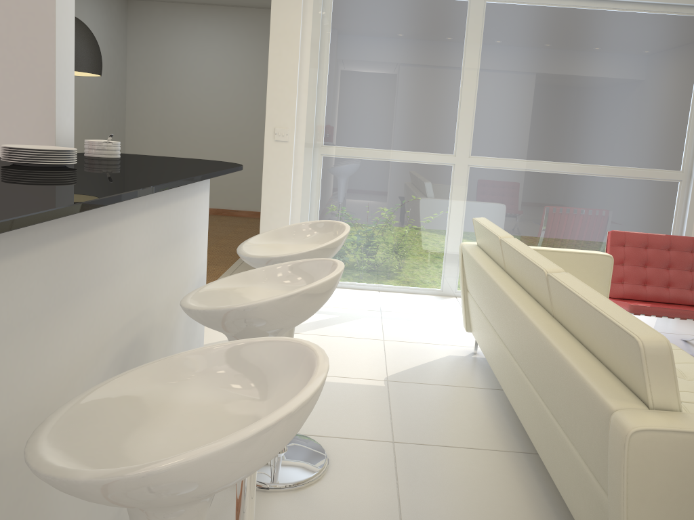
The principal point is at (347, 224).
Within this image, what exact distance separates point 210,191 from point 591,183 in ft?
19.7

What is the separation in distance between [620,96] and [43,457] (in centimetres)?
535

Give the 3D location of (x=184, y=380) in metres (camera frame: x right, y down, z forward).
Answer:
(-0.30, 0.29, 1.10)

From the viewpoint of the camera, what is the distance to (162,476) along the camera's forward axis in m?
0.71

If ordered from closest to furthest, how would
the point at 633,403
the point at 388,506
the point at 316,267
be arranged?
the point at 633,403 < the point at 316,267 < the point at 388,506

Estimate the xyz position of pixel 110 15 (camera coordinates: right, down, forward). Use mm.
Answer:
(-3356, -2978, 8524)

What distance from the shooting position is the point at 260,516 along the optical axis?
2.15m

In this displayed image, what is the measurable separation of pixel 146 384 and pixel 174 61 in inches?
349

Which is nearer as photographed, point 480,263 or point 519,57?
point 480,263

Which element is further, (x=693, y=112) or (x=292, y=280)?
(x=693, y=112)

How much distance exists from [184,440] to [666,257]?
437cm

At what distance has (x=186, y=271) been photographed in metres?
2.19

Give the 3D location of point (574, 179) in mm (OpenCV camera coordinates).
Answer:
(1998, -394, 5272)

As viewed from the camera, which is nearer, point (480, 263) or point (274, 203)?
point (480, 263)

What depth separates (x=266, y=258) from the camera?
219cm

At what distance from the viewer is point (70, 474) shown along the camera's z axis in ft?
2.42

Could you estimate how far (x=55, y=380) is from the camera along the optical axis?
127cm

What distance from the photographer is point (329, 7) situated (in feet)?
16.8

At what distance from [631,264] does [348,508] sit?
3144 millimetres

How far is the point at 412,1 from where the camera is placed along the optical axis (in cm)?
510

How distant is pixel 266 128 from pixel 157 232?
3.39 metres

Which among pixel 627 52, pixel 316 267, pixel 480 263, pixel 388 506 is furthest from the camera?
pixel 627 52

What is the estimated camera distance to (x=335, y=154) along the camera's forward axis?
5287 millimetres
